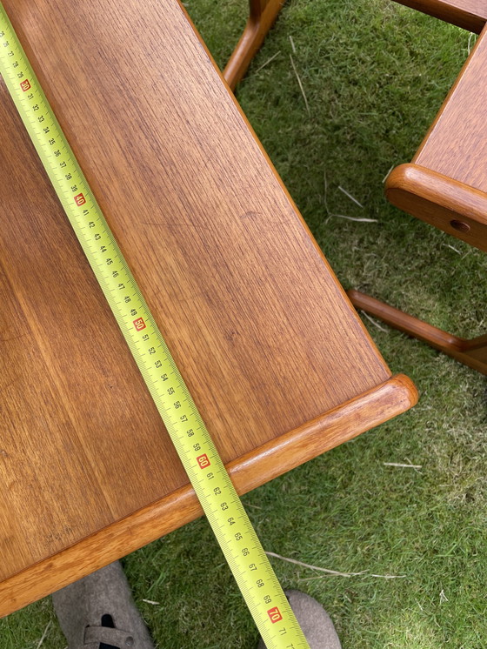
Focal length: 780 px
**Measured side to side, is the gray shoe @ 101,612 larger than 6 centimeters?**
yep

